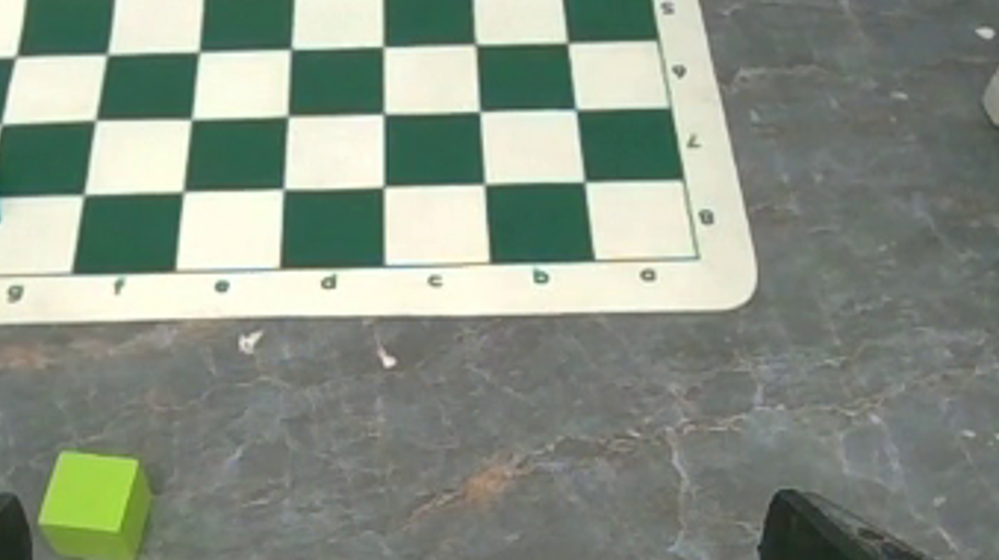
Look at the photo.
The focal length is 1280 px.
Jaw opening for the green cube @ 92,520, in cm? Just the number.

3.0

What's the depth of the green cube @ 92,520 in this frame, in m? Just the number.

0.375

